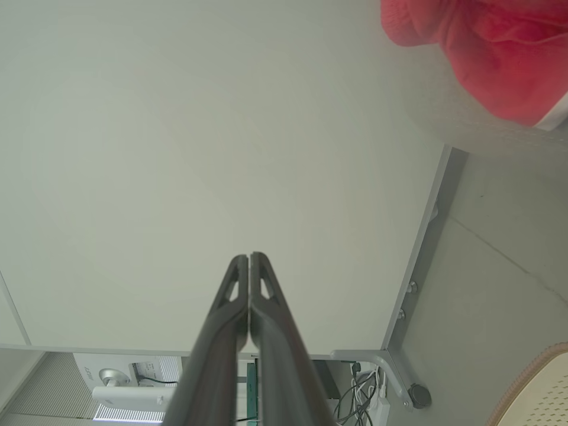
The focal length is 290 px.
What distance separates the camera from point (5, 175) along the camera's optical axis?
0.623 m

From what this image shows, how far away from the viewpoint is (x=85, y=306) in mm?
786

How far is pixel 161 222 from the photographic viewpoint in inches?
28.57

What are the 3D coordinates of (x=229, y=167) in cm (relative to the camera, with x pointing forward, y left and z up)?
(69.9, 13.3, 10.9)

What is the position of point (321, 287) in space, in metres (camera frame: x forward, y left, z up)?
(0.853, -0.109, -0.219)

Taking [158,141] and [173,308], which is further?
[173,308]

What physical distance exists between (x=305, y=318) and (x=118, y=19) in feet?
2.892

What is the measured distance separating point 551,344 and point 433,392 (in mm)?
411

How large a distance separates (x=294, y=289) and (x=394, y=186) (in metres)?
0.386

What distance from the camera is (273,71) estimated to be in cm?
64.0

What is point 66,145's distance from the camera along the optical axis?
2.056 feet

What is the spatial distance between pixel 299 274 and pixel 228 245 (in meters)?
0.223

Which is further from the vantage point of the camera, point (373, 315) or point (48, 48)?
point (373, 315)

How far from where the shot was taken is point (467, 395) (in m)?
0.702

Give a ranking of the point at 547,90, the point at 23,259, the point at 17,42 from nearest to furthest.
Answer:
the point at 547,90 < the point at 17,42 < the point at 23,259

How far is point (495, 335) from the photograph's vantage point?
646mm

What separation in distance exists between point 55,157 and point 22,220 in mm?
210

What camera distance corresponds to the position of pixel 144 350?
0.872 m

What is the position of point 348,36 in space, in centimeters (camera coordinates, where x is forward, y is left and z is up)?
(63.6, -12.8, 35.9)

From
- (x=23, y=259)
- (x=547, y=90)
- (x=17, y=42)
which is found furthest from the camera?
(x=23, y=259)

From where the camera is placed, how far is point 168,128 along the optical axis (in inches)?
25.60

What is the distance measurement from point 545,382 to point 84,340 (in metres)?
1.101

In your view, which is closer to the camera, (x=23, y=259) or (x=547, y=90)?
(x=547, y=90)
